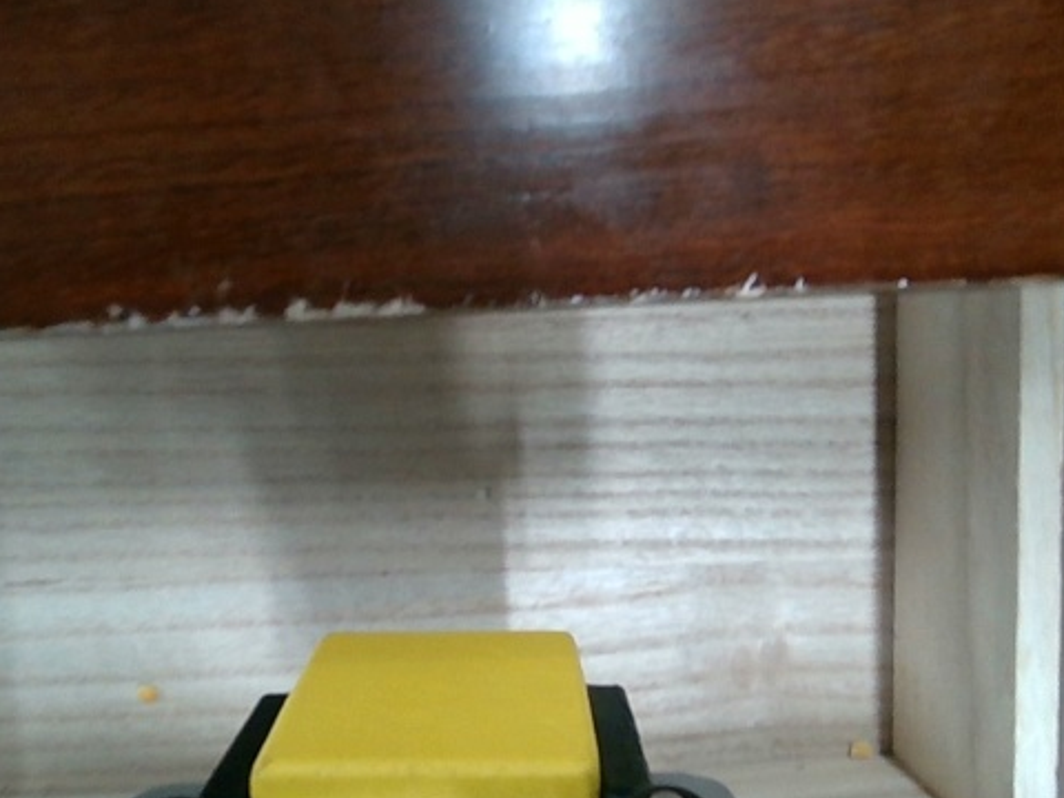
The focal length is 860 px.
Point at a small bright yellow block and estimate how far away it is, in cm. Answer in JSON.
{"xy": [426, 779], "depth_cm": 12.2}
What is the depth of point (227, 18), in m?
0.130
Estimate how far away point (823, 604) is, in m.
0.227
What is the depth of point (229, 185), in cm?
13.0
